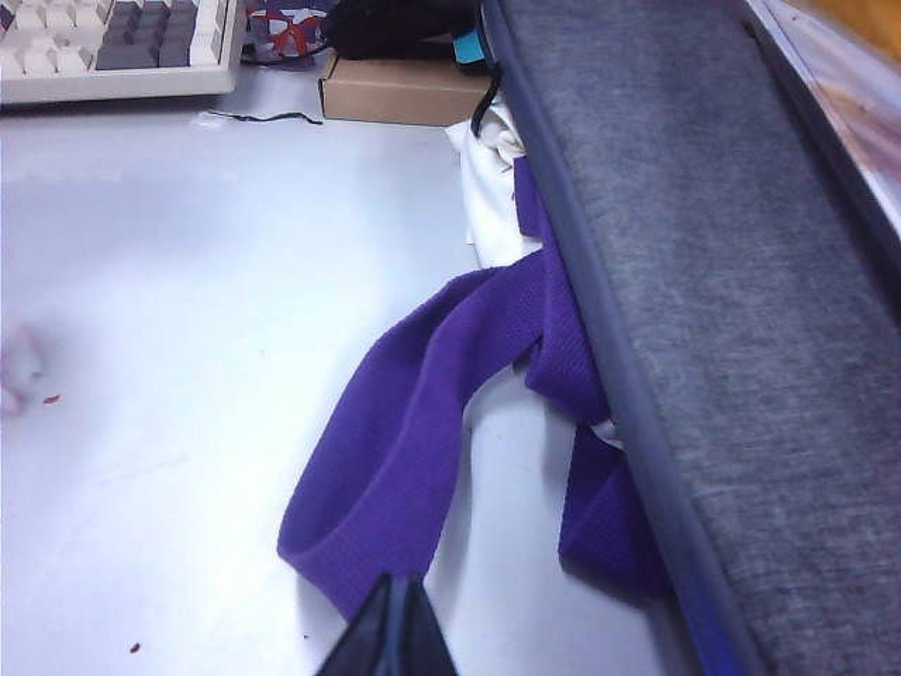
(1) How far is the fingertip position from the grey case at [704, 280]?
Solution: 15.3 cm
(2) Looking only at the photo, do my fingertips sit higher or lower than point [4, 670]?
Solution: higher
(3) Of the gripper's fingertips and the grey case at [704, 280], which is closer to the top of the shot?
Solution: the grey case at [704, 280]
